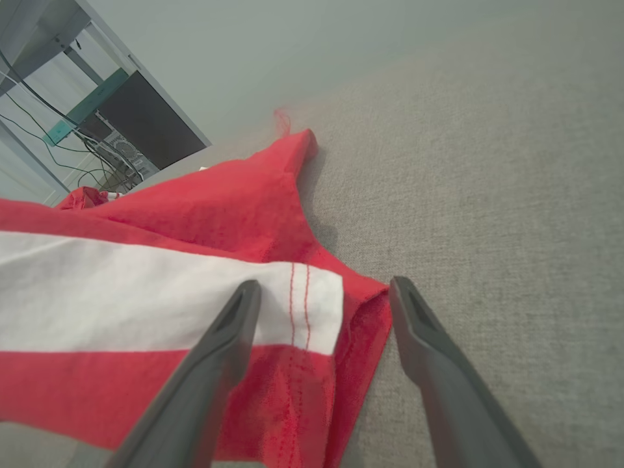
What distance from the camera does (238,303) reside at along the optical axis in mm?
93

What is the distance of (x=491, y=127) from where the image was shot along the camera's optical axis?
0.517 feet

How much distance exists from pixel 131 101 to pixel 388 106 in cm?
146.9

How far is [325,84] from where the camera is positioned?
643 mm

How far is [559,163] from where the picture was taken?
0.123 metres

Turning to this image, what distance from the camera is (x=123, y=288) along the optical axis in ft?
0.362

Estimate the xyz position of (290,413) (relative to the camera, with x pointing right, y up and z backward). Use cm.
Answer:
(-0.7, -5.8, -9.9)

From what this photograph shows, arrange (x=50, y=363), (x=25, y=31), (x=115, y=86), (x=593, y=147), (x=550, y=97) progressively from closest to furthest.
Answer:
1. (x=50, y=363)
2. (x=593, y=147)
3. (x=550, y=97)
4. (x=25, y=31)
5. (x=115, y=86)

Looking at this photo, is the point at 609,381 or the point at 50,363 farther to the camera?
the point at 50,363

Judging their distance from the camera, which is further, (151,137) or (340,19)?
(151,137)

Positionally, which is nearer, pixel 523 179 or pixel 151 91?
pixel 523 179

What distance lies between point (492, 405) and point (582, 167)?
0.345 ft

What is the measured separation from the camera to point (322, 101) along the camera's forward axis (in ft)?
1.013

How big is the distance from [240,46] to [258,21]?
0.064m

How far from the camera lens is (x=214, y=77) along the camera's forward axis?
0.706 m

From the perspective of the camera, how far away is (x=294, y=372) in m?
0.104

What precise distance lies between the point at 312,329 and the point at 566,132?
132mm

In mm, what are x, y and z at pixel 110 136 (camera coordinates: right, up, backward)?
(-758, 366, -1244)

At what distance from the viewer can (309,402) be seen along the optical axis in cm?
10.0

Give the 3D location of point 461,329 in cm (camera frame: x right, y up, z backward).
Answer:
(5.0, -3.2, -10.2)

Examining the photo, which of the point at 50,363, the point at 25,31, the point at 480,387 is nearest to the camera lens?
the point at 480,387

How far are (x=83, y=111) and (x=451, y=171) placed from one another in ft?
4.380

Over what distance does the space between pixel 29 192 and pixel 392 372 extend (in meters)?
2.395
